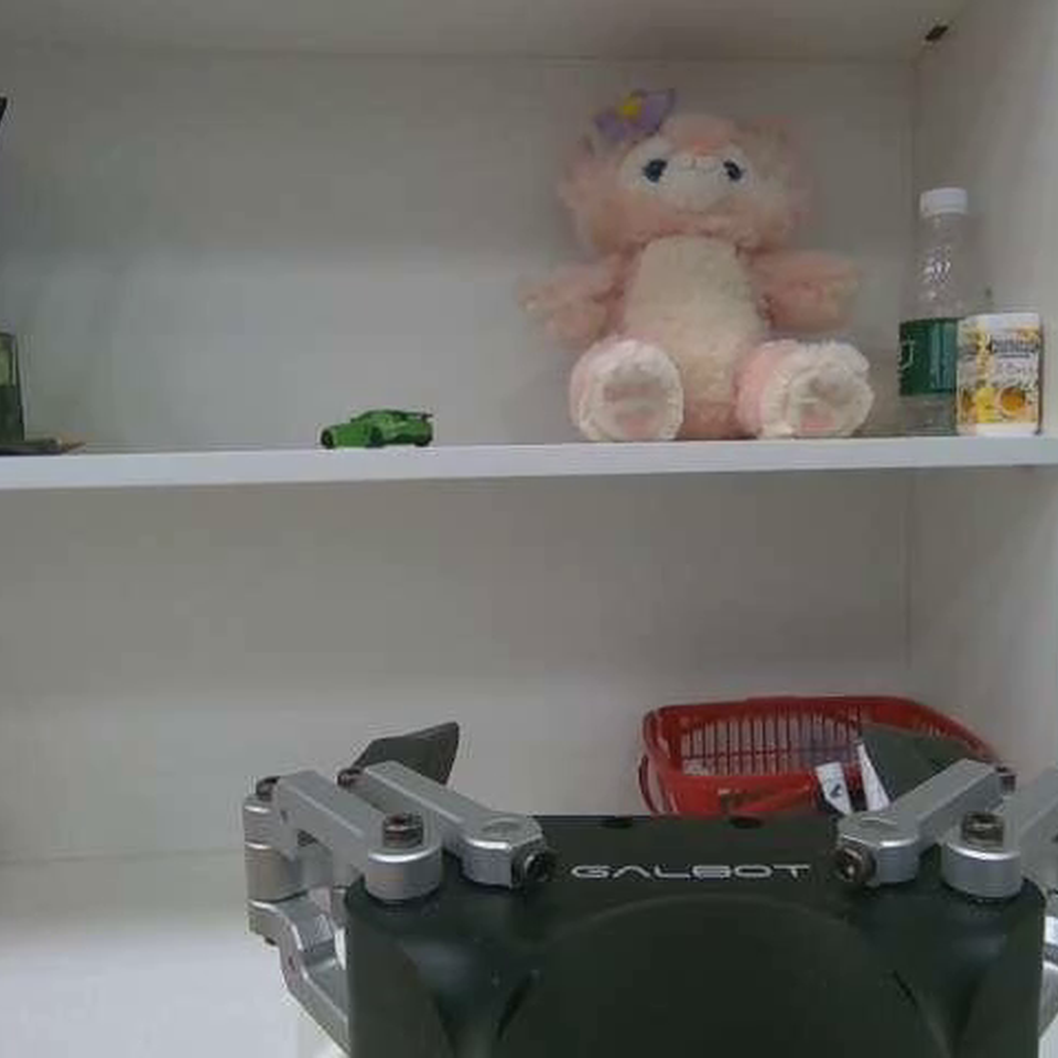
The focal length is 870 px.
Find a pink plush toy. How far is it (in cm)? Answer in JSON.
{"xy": [686, 199], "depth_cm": 61.7}
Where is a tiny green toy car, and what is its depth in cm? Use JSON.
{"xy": [382, 428], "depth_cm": 53.1}
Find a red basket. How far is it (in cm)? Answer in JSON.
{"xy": [754, 776], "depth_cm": 60.2}
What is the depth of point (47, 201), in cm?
69.4
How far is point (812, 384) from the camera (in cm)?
54.0
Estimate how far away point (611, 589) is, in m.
0.77
